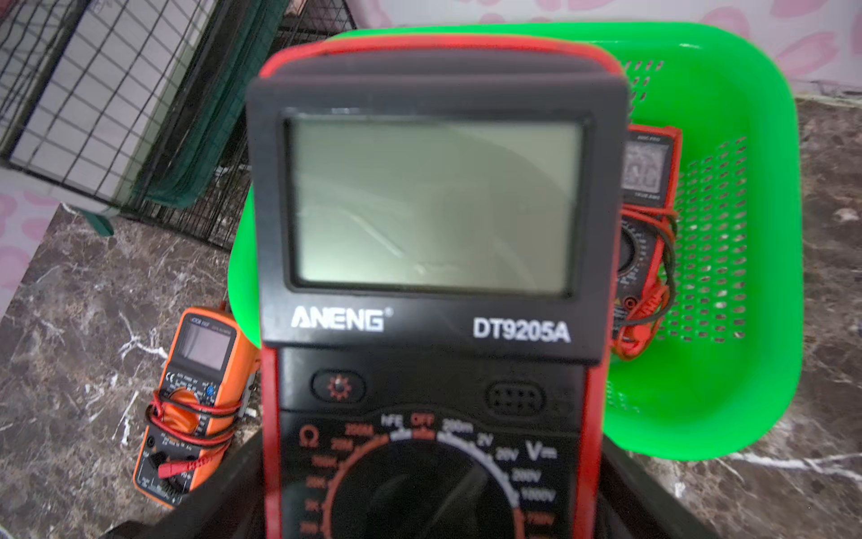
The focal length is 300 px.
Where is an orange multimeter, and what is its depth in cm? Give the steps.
Position in the image: (195, 407)
Endpoints: (153, 392), (236, 423)
Size in the image = √((236 − 153)² + (423 − 392)²) = 89 px
True size ≈ 8.5 cm
Distance = focal length × true size / size in the image = 300 × 8.5 / 89 = 28.7 cm
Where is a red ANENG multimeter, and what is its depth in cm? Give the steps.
Position in the image: (438, 150)
Endpoints: (260, 287), (613, 287)
Size in the image = 613 − 260 = 353 px
True size ≈ 6.8 cm
Distance = focal length × true size / size in the image = 300 × 6.8 / 353 = 5.8 cm
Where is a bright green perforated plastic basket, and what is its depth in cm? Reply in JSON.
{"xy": [701, 395], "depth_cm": 18.3}
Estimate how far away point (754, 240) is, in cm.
18.4
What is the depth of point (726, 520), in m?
0.23
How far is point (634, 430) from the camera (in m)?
0.17
